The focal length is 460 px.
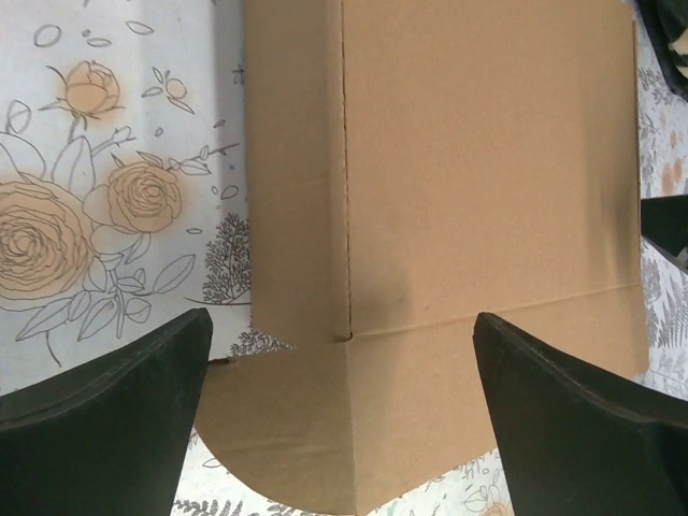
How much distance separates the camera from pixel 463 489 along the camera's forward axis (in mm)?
294

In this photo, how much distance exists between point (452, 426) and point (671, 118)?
0.541m

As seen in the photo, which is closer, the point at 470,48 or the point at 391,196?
the point at 391,196

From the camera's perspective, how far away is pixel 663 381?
53.0cm

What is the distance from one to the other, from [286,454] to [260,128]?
120 millimetres

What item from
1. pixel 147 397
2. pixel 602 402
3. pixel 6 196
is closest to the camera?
pixel 602 402

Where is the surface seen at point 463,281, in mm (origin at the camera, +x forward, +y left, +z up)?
(187, -49, -9)

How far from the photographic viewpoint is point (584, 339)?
0.249 meters

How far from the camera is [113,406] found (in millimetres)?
88

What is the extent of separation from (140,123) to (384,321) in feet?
0.378

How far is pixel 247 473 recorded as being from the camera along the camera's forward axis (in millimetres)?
145

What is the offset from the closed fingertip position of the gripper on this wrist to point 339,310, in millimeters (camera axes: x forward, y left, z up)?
(3, 2, 3)

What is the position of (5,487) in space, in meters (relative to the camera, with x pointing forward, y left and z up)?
(0.061, 0.045, -0.031)

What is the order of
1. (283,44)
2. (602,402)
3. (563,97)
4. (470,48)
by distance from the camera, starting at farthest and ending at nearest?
(563,97) > (470,48) > (283,44) > (602,402)

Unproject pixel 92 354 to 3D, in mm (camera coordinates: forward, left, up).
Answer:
(162, 88, -34)

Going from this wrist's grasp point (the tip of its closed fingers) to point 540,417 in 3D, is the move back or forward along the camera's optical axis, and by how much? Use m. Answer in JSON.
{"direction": "back", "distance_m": 0.050}

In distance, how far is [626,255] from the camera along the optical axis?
289 mm

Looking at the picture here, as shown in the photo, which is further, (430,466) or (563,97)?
(563,97)

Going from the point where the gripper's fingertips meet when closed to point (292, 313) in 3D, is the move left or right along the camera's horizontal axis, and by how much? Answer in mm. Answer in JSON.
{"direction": "left", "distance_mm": 19}

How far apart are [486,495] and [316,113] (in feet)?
0.926

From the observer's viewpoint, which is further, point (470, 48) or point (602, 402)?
point (470, 48)

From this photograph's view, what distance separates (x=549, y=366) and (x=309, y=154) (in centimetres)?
10.1

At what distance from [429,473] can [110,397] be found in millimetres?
126

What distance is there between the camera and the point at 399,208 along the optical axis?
0.544 ft

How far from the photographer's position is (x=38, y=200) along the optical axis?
0.152 meters

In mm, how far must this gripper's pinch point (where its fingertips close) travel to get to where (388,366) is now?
26

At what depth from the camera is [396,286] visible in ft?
0.539
